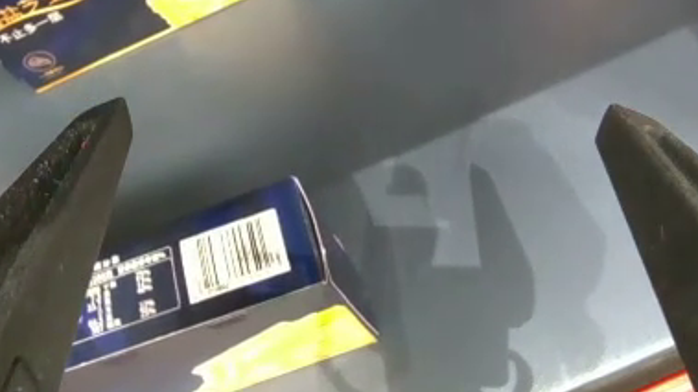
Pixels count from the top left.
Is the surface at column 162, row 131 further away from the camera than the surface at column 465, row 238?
Yep
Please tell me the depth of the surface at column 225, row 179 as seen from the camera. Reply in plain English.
Looking through the camera, the surface at column 225, row 179 is about 0.297 meters away.
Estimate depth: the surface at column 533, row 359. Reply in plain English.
Measured from the camera, the surface at column 533, row 359 is 0.247 meters away.
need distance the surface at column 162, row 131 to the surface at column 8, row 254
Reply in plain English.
Going straight from the surface at column 162, row 131 to the surface at column 8, row 254 covers 0.240 meters.
